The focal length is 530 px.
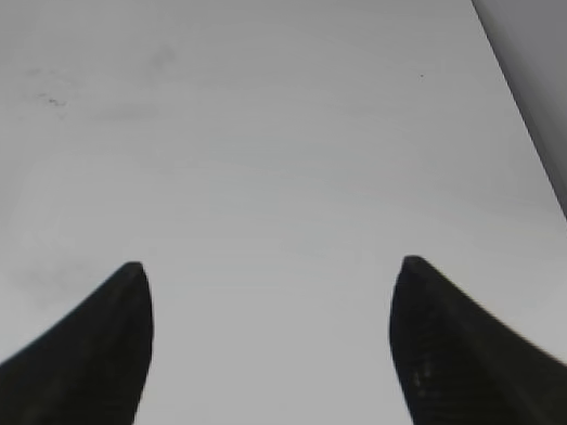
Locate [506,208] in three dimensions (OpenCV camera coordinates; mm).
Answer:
(175, -3, 419)

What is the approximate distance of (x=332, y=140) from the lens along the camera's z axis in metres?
0.44

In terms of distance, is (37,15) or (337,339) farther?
(37,15)

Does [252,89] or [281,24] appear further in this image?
[281,24]

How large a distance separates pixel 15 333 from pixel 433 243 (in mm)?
281

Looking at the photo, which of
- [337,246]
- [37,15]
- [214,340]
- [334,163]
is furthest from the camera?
[37,15]

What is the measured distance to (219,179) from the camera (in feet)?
1.31

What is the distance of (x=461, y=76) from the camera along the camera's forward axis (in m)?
0.51

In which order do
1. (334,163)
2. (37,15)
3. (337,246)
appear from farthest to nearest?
(37,15)
(334,163)
(337,246)

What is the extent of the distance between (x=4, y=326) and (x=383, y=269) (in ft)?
0.79

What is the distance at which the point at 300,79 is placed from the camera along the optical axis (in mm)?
477

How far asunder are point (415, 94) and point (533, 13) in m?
0.16

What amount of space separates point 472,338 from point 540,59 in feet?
1.66

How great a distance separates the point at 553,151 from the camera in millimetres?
497

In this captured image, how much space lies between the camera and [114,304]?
9.7 centimetres

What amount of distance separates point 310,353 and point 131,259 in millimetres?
131

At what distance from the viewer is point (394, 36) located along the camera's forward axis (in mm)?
533

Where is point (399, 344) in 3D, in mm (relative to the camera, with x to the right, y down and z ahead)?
(25, 29, 117)

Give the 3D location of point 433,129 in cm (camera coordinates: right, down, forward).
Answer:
(13.0, -7.2, 46.1)

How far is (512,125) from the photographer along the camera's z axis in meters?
0.48

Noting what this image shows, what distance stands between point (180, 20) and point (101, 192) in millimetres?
213

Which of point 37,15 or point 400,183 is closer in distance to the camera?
point 400,183

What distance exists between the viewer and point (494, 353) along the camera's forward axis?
3.25 inches
